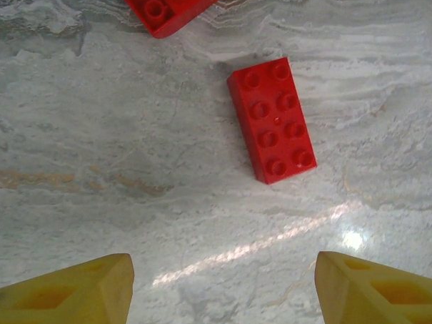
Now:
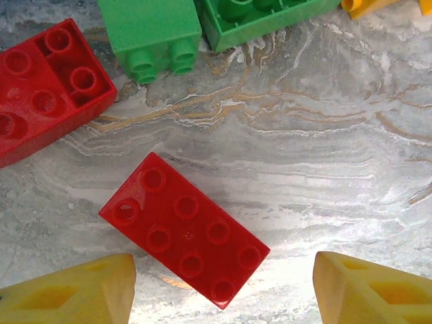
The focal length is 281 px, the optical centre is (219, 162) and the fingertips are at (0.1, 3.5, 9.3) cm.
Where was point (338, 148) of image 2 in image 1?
[396, 11]
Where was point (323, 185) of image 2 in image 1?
[388, 41]
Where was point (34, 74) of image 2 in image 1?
out of view
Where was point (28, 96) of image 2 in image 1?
out of view
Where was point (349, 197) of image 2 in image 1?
[408, 50]
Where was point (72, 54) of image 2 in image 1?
out of view
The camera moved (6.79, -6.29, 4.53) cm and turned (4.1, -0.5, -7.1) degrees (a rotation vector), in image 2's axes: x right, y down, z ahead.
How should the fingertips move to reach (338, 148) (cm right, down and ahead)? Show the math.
In image 1: (396, 11)
Lens distortion: small
Without the rotation = (396, 11) rotated by (-4.1, 0.5, 7.1) degrees = (409, 57)
Disparity in y = 57 − 148 = -91 px
Pixels from centre = 57 − 162 = -105 px
Depth = (focal length × move down − pixels from centre × move ahead) ÷ disparity = (281 × (-6.29) − (-105) × 4.53) ÷ (-91) = (-1767.49 − (-475.65)) ÷ (-91) = -1291.84 ÷ (-91) = 14.2 cm
Right of the camera = (x − centre x) × depth ÷ focal length = (338 − 219) × 14.2 ÷ 281 = 6.0 cm
Down from the camera = (y − centre y) × depth ÷ focal length = (148 − 162) × 14.2 ÷ 281 = -0.7 cm
Offset = (right, down, depth) − fingertips = (6.0, -0.7, 14.2) − (0.1, 3.5, 9.3) = (5.9, -4.2, 4.9) cm
Between the fingers? no
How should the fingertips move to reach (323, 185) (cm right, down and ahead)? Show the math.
In image 1: (388, 41)
Lens distortion: small
Without the rotation = (388, 41) rotated by (-4.1, 0.5, 7.1) degrees = (399, 85)
Disparity in y = 85 − 185 = -100 px
Pixels from centre = 85 − 162 = -77 px
Depth = (focal length × move down − pixels from centre × move ahead) ÷ disparity = (281 × (-6.29) − (-77) × 4.53) ÷ (-100) = (-1767.49 − (-348.81)) ÷ (-100) = -1418.68 ÷ (-100) = 14.2 cm
Right of the camera = (x − centre x) × depth ÷ focal length = (323 − 219) × 14.2 ÷ 281 = 5.3 cm
Down from the camera = (y − centre y) × depth ÷ focal length = (185 − 162) × 14.2 ÷ 281 = 1.2 cm
Offset = (right, down, depth) − fingertips = (5.3, 1.2, 14.2) − (0.1, 3.5, 9.3) = (5.2, -2.3, 4.9) cm
Between the fingers? no
